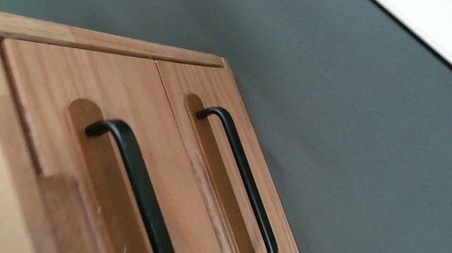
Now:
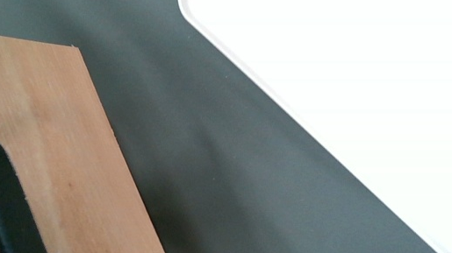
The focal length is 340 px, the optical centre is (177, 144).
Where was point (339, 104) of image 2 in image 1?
out of view
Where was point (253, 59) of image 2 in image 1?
[416, 10]
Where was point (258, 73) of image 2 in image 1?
[420, 24]
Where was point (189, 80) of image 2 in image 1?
[335, 32]
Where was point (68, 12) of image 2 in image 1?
out of view
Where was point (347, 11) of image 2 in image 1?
out of view
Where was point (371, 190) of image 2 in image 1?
out of view
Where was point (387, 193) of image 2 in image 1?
out of view
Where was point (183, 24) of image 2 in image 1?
out of view
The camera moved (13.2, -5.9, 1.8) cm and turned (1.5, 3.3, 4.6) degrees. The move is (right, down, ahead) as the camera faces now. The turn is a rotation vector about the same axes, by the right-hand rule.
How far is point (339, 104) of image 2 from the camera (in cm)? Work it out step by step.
Match in image 1: out of view, so can't triangulate
Depth by eye ≈ 29.8 cm
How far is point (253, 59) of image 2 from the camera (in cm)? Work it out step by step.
Match in image 1: (416, 10)
Lens distortion: small
Without the rotation = (416, 10) rotated by (-1.5, -3.3, -4.6) degrees = (375, 8)
Shift in x = 375 - 253 = 122 px
Pixels from centre = 375 - 177 = 198 px
Depth = (focal length * move right - pixels from centre * move ahead) / shift = (340 * 13.2 - 198 * 1.8) / 122 = (4488 - 356.4) / 122 = 4131.6 / 122 = 33.9 cm
